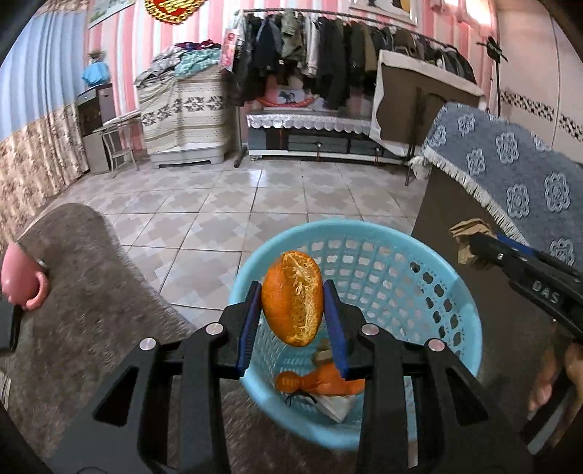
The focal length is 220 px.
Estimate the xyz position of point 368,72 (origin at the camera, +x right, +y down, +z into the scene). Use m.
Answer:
(0.565, -1.162, 1.260)

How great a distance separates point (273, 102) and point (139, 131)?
56.70 inches

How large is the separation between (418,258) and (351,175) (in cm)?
151.7

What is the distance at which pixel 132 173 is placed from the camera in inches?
67.23

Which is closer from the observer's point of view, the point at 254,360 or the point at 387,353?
the point at 387,353

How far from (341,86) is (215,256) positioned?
4.637 ft

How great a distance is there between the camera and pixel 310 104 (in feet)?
6.039

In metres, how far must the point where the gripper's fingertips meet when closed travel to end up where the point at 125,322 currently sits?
0.156

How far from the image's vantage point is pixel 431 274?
0.234m

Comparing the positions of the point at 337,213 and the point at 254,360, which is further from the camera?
the point at 337,213

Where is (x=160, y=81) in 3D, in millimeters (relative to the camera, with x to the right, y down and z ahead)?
(-1031, -1191, 1258)

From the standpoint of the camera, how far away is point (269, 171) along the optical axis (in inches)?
65.47

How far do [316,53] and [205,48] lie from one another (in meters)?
0.962

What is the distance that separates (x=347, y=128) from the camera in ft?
5.475

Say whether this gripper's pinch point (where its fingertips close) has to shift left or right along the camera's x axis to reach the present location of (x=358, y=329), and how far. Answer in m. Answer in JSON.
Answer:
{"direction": "right", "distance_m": 0.027}

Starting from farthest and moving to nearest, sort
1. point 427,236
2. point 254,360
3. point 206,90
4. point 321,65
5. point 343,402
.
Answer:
point 206,90, point 321,65, point 427,236, point 343,402, point 254,360

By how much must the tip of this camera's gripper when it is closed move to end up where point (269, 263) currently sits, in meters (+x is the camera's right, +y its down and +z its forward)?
(-0.022, -0.003, 0.101)

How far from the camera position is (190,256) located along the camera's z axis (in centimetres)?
91.8

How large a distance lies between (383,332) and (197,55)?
1971 millimetres

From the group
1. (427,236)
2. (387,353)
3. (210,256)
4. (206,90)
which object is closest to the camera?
(387,353)

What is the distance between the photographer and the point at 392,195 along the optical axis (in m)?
1.436

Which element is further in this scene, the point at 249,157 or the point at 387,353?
the point at 249,157

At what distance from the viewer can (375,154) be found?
181.1 centimetres

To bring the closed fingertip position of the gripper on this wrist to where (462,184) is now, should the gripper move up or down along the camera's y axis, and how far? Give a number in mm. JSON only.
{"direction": "up", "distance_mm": 168}

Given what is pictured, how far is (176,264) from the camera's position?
874mm

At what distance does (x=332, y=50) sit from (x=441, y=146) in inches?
48.55

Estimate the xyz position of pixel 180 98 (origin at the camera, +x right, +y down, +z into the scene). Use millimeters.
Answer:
(-863, -1047, 1381)
